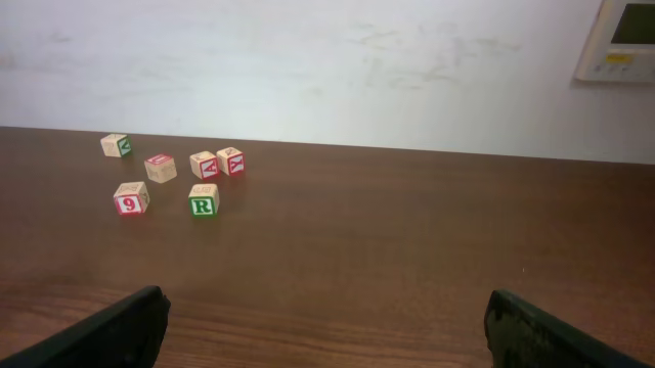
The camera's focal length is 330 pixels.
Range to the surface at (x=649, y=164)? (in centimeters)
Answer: Roughly 59.1 centimeters from the viewpoint.
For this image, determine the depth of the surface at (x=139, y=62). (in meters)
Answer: It's roughly 0.589 meters from the lens.
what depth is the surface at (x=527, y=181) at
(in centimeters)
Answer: Maybe 52.6 centimeters.
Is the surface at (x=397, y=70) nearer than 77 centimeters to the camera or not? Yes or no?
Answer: Yes.
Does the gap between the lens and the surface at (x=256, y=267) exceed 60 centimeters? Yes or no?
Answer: No.
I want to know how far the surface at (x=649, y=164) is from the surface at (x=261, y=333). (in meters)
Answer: 0.727 meters
